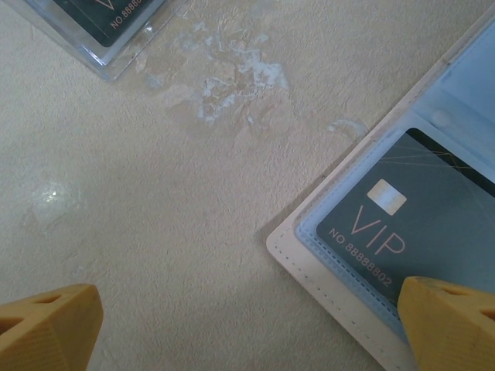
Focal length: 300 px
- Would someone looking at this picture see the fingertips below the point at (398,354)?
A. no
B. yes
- A.
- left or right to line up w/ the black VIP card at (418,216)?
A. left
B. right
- B.
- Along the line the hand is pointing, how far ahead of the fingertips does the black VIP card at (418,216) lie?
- 0.020 meters
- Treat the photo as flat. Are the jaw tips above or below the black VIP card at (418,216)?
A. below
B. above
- A.
